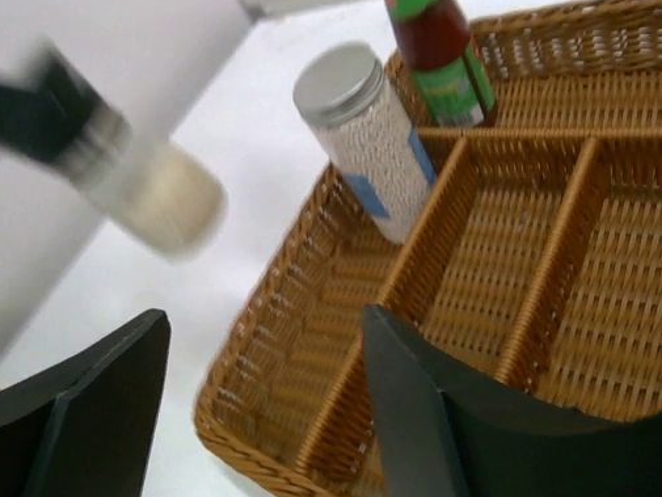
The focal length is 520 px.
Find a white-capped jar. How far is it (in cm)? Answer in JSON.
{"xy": [350, 108], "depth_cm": 30.5}
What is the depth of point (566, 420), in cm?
6.5
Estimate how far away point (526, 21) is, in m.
0.401
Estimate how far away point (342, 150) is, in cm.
32.8
